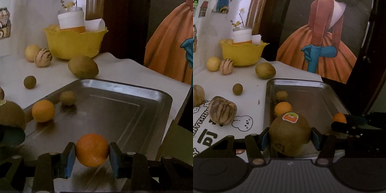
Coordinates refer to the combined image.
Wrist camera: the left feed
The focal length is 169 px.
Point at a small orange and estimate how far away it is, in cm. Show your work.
Location: (92, 149)
Opposite edges: (92, 133), (92, 167)
Apparent span = 167 - 133 = 34 px
Real span ~ 3.0 cm
Depth = focal length * real span / apparent span = 169 * 3.0 / 34 = 14.9 cm
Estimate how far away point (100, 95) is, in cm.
32.3
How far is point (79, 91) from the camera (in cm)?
33.8
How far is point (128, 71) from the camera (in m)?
0.460
